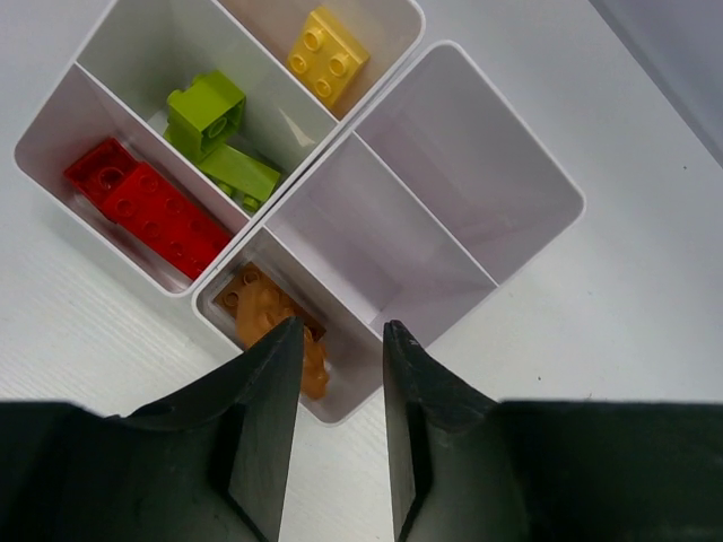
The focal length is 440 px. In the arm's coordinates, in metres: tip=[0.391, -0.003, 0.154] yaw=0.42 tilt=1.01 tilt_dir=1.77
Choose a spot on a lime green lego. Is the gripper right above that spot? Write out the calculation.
Lime green lego: at (205, 112)
Where the gripper would land: (277, 323)
Gap right in the picture ≈ -0.047 m
Gap up in the picture ≈ 0.099 m
Picture right, in the arm's axes = (cos(yaw), sin(yaw)) = (cos(0.42), sin(0.42)) = (0.913, 0.408)
Picture up, in the arm's axes = (-sin(yaw), cos(yaw)) = (-0.408, 0.913)
Move = gap right * picture right + gap up * picture up = -0.047 * (0.913, 0.408) + 0.099 * (-0.408, 0.913) = (-0.083, 0.071) m
Goal = tip + move = (0.391, -0.003) + (-0.083, 0.071) = (0.308, 0.068) m
Length of the move = sqrt((-0.083)^2 + 0.071^2) = 0.109 m
Lined up (within 0.02 m)? 0.109 >= 0.02, so no
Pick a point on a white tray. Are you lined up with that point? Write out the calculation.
White tray: at (460, 200)
Where the gripper would land: (277, 323)
Gap right in the picture ≈ 0.091 m
Gap up in the picture ≈ 0.069 m
Picture right, in the arm's axes = (cos(yaw), sin(yaw)) = (cos(0.42), sin(0.42)) = (0.913, 0.408)
Picture up, in the arm's axes = (-sin(yaw), cos(yaw)) = (-0.408, 0.913)
Move = gap right * picture right + gap up * picture up = 0.091 * (0.913, 0.408) + 0.069 * (-0.408, 0.913) = (0.055, 0.100) m
Goal = tip + move = (0.391, -0.003) + (0.055, 0.100) = (0.446, 0.097) m
Length of the move = sqrt(0.055^2 + 0.100^2) = 0.114 m
Lined up (within 0.02 m)? 0.114 >= 0.02, so no
